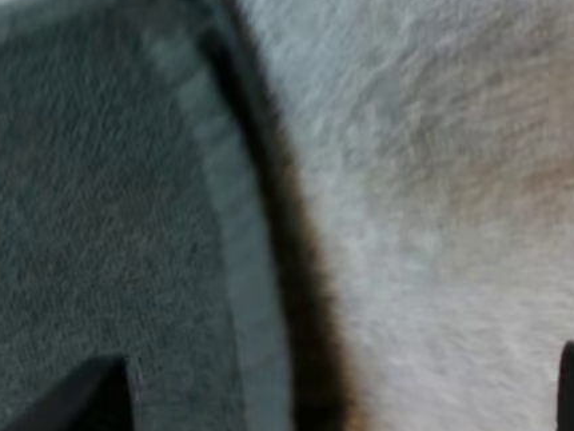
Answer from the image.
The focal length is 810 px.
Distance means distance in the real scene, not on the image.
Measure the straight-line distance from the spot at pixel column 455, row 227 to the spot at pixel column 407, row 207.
1.2 cm.
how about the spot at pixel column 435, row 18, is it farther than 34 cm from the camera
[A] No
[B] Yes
A
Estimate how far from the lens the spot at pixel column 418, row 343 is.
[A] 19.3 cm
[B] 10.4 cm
A
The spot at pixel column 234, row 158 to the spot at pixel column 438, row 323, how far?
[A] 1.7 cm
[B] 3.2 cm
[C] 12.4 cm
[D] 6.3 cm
D
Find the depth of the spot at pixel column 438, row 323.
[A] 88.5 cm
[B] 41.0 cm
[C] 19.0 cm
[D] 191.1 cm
C
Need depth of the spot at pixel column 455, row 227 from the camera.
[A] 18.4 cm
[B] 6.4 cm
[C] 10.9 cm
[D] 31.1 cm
A
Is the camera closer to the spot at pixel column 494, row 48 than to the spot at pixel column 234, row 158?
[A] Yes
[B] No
A
